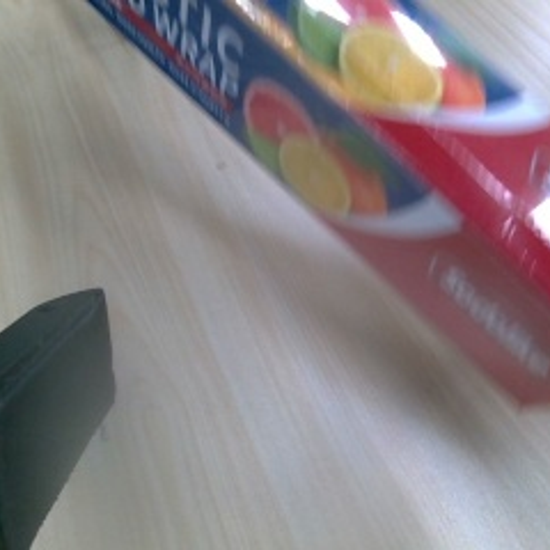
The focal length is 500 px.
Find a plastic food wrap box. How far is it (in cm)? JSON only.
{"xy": [422, 154], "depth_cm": 14.5}
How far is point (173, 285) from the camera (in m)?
0.245
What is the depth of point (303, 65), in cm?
15.0
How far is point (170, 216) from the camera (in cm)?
26.7
